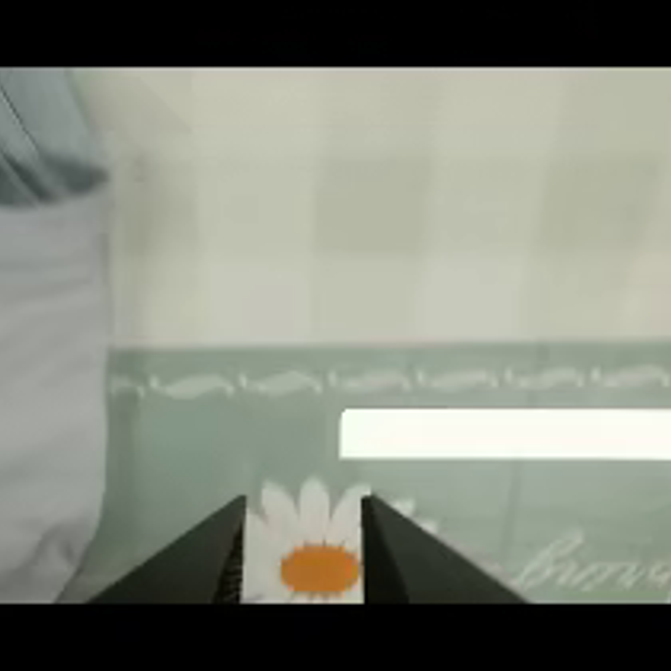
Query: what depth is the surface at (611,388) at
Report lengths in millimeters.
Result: 344 mm.
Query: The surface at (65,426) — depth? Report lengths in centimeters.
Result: 32.4 cm.
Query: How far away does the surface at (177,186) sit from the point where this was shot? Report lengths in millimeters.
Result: 277 mm.
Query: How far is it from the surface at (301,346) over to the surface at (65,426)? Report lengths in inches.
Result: 4.5 in.
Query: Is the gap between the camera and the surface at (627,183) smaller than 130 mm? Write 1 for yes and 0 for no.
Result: 0
